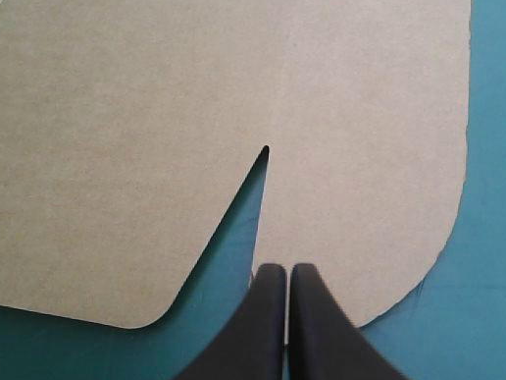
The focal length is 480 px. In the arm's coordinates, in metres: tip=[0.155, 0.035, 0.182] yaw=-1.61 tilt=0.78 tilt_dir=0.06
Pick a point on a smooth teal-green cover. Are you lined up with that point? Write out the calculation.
Smooth teal-green cover: at (494, 335)
Spot straight below the gripper: (302, 334)
Offset right in the picture ≈ 0.082 m
Offset up in the picture ≈ 0.001 m
Picture right, in the arm's axes = (cos(yaw), sin(yaw)) = (cos(-1.61), sin(-1.61)) = (-0.039, -0.999)
Picture up, in the arm's axes = (-sin(yaw), cos(yaw)) = (0.999, -0.039)
Move = offset right * picture right + offset up * picture up = 0.082 * (-0.039, -0.999) + 0.001 * (0.999, -0.039) = (-0.002, -0.082) m
Target = tip + move = (0.155, 0.035) + (-0.002, -0.082) = (0.153, -0.047) m
Distance to move = sqrt((-0.002)^2 + (-0.082)^2) = 0.082 m
Lined up (within 0.02 m)? 0.082 >= 0.02, so no
